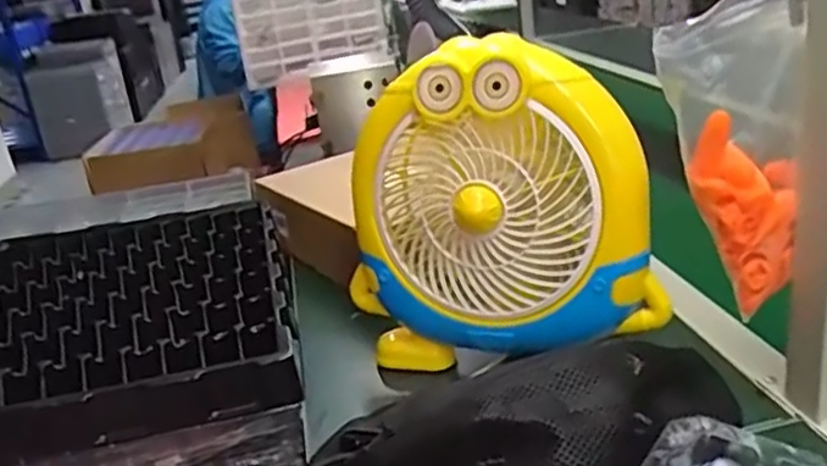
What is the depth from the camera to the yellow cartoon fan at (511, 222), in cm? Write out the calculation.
Edges: (509, 32), (509, 355)
True span across the view ≈ 26.5 cm
Span in the image = 355 − 32 = 323 px
Focal length ≈ 760 px
Distance = focal length × true span ÷ span in the image = 760 × 26.5 ÷ 323 = 62.4 cm
